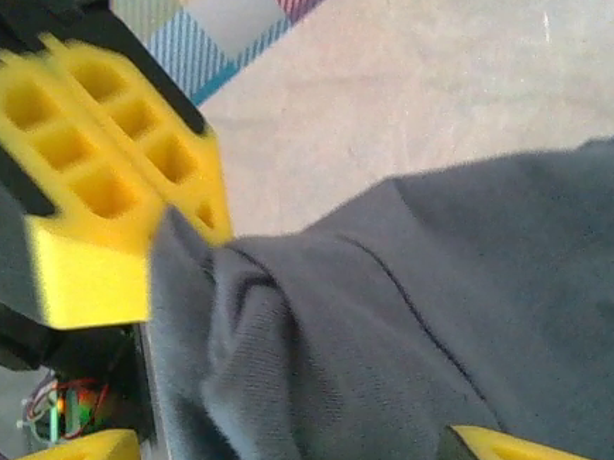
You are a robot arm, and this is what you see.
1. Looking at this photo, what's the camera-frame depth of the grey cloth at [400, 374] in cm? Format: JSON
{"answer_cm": 11.8}
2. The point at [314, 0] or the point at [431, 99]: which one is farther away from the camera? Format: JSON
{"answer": "point at [314, 0]"}
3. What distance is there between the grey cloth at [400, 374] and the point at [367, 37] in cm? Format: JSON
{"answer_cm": 46.2}
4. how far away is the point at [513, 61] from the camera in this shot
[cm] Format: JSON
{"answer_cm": 41.2}
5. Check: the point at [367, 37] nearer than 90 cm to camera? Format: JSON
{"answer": true}
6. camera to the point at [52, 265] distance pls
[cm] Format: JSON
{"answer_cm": 10.4}
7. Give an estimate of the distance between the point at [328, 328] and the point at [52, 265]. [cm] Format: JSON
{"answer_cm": 5.5}
